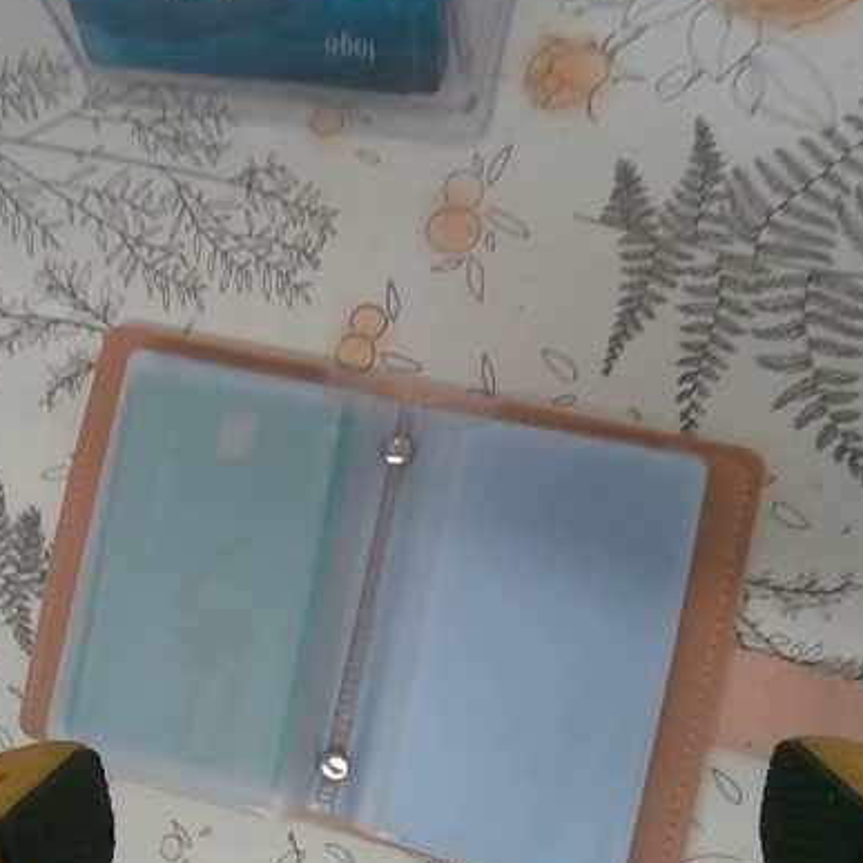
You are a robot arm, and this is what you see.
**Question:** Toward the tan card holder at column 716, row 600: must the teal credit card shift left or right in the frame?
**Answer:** right

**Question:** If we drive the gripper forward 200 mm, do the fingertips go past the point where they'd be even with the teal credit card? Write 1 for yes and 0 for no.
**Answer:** 1

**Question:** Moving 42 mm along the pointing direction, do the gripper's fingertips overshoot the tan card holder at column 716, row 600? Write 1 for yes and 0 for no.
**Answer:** 0

